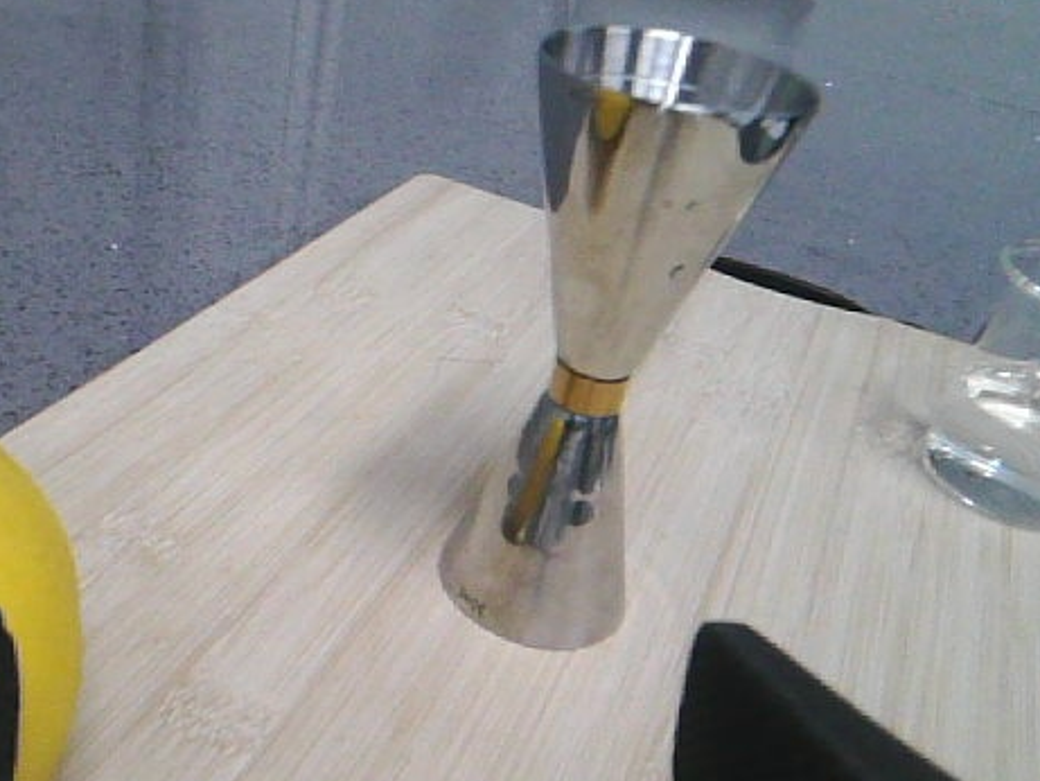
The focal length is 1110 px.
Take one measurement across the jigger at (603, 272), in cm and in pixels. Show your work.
Real size ≈ 12.1 cm
Opposite edges: (473, 617), (692, 39)
Apparent size = sqrt((692 - 473)^2 + (617 - 39)^2) = 618 px
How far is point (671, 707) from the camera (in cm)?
22.1
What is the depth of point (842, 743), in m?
0.088
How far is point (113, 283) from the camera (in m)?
0.370
